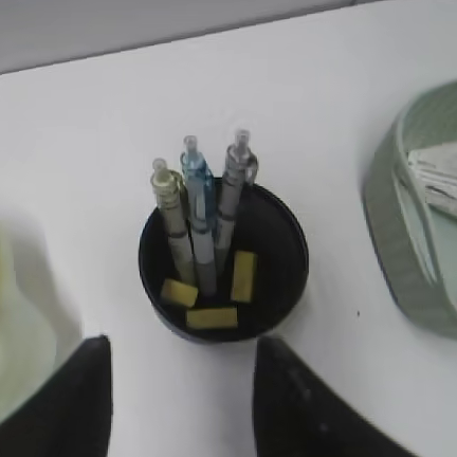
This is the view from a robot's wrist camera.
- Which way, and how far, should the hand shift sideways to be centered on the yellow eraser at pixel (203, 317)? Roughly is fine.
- Right by 16 millimeters
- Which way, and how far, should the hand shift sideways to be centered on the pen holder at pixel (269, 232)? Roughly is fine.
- Right by 50 millimeters
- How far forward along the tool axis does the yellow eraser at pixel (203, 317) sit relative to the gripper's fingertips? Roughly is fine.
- 174 millimeters
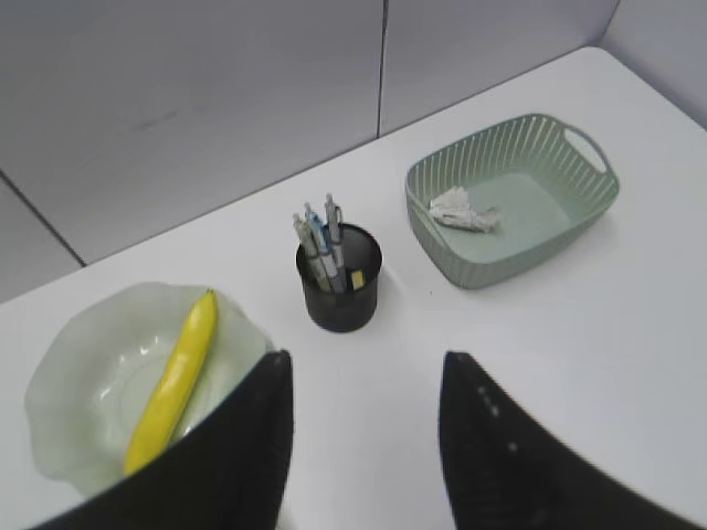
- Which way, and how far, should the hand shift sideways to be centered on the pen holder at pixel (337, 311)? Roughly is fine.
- Left by 21 millimeters
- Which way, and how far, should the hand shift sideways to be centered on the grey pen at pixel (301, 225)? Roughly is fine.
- Left by 54 millimeters
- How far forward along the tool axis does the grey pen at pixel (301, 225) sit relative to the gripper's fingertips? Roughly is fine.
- 376 millimeters
